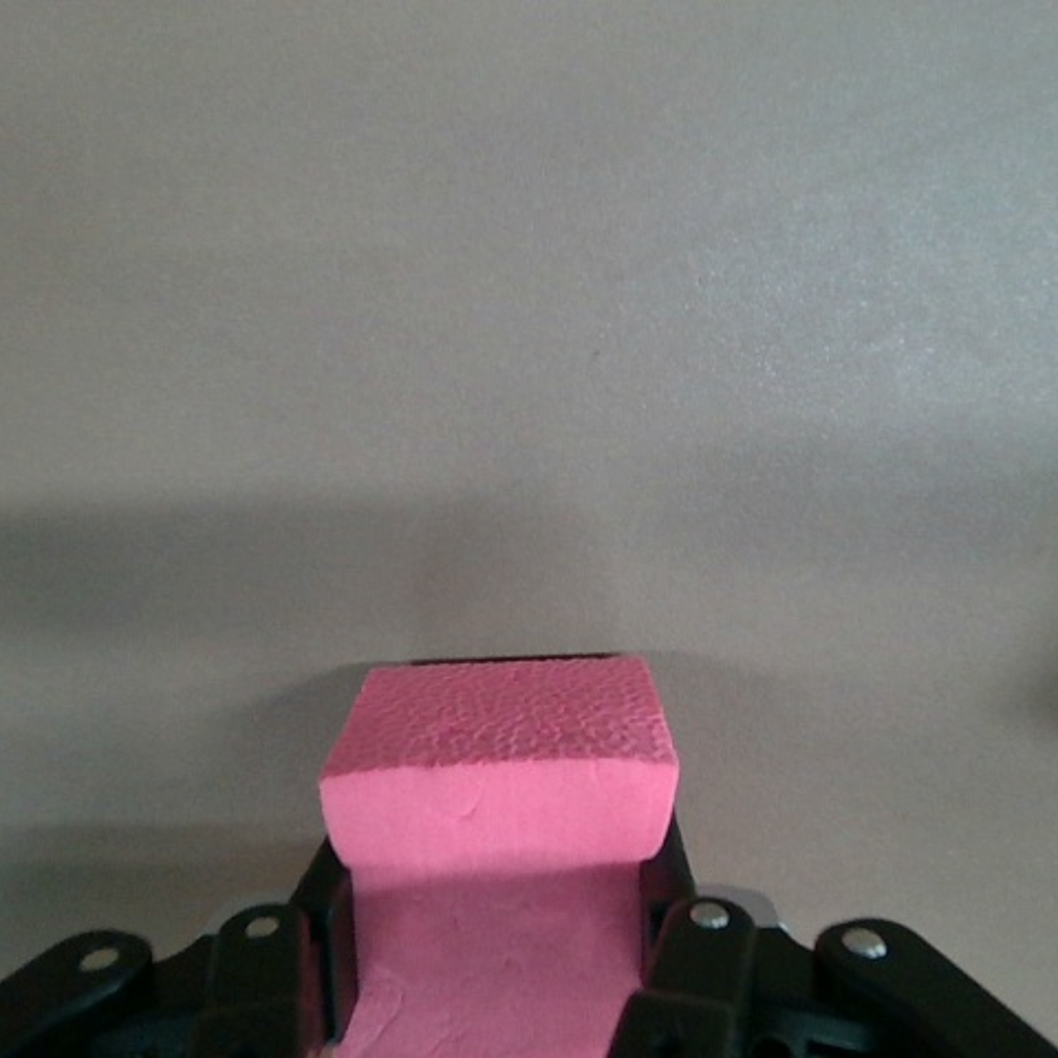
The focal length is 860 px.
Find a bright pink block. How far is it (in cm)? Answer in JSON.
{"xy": [501, 792], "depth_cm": 13.0}
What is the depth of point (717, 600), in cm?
19.7
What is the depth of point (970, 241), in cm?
18.7
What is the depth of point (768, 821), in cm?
20.4
